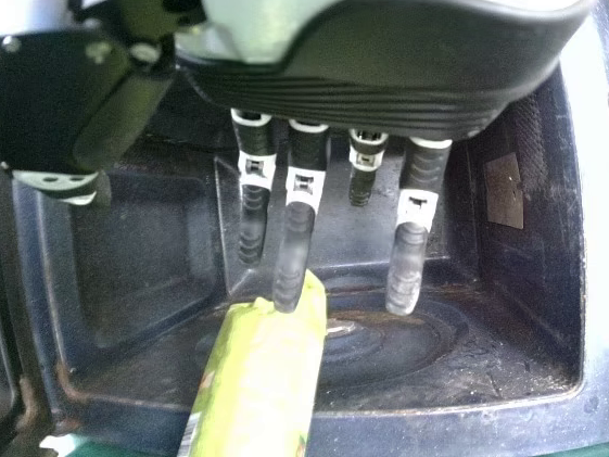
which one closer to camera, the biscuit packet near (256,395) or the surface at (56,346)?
biscuit packet near (256,395)

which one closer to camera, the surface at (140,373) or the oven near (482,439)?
oven near (482,439)

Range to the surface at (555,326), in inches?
8.0

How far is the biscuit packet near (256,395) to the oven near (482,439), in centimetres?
11.7

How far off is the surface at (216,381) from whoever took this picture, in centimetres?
18.0

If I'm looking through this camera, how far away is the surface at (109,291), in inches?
11.9

